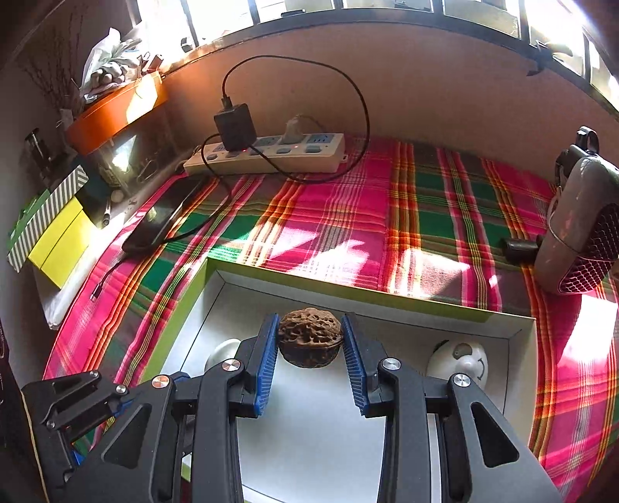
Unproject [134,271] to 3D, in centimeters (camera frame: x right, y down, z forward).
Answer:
(-20.8, 1.4, 23.0)

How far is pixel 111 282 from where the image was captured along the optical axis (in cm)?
22.8

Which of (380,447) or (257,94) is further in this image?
(257,94)

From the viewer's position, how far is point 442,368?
11.4 centimetres

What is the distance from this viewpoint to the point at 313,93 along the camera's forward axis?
1.018 feet

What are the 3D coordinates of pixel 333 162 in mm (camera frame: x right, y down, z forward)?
(31, -117, 269)

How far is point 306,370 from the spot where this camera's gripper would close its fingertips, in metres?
0.04

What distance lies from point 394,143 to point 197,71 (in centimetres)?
38.7

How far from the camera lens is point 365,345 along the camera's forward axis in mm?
90

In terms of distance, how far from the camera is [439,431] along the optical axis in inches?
2.28

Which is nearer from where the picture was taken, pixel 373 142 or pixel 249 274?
pixel 249 274

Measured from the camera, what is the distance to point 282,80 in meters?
0.30

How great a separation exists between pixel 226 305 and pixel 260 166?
0.657ft

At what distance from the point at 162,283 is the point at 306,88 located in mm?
343

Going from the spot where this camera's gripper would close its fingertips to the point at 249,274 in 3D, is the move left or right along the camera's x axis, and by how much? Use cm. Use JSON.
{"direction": "left", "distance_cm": 4.3}

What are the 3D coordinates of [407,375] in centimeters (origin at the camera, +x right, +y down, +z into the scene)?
(3.4, 4.0, 7.0)

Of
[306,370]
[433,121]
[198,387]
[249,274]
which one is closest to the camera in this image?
[198,387]

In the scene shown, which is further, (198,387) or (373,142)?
(373,142)

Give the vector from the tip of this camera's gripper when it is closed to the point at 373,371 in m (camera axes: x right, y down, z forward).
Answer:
(0.022, 0.002, -0.055)

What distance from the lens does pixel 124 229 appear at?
295mm

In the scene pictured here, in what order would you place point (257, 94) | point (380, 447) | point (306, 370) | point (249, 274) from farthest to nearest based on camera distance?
point (257, 94) > point (249, 274) > point (306, 370) > point (380, 447)

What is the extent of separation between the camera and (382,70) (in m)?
0.25

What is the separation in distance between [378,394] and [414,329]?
0.09m

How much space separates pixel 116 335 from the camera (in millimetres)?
179

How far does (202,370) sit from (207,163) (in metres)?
0.29

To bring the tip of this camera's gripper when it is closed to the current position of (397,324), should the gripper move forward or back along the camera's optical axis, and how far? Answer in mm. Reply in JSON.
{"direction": "forward", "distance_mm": 21}

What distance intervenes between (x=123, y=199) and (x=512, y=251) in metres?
0.63
